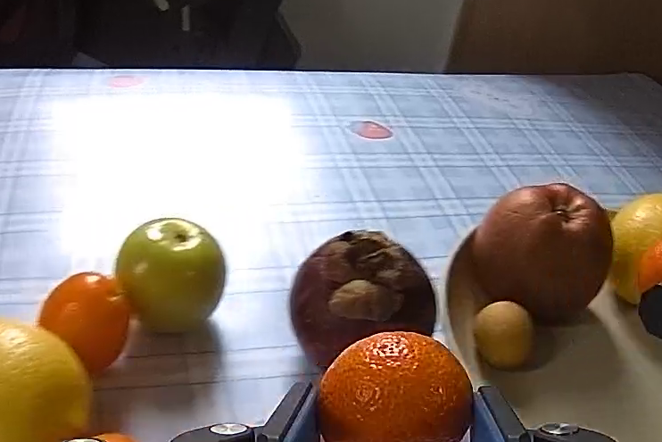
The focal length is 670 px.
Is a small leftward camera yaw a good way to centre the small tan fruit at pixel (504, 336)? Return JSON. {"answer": "no"}
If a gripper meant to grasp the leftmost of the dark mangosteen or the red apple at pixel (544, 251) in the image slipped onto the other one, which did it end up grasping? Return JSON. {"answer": "the red apple"}
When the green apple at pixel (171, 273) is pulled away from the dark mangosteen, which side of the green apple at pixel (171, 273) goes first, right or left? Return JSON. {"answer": "left"}
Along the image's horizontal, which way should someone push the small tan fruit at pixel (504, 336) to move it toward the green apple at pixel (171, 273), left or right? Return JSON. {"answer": "left"}
